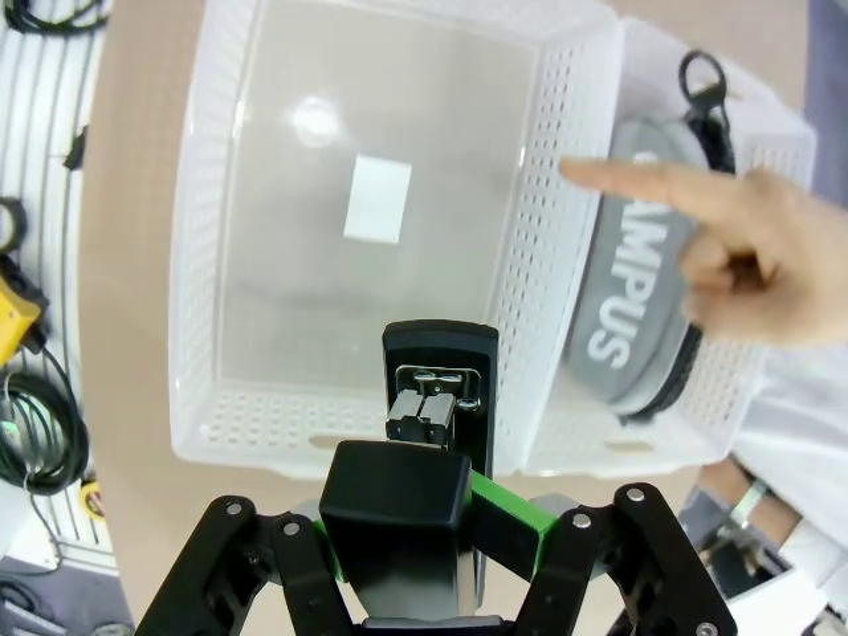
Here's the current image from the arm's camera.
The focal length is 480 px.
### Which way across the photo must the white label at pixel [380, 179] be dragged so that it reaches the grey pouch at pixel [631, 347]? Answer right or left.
right

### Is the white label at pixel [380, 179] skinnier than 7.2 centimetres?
yep

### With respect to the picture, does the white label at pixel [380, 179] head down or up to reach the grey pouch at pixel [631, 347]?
down

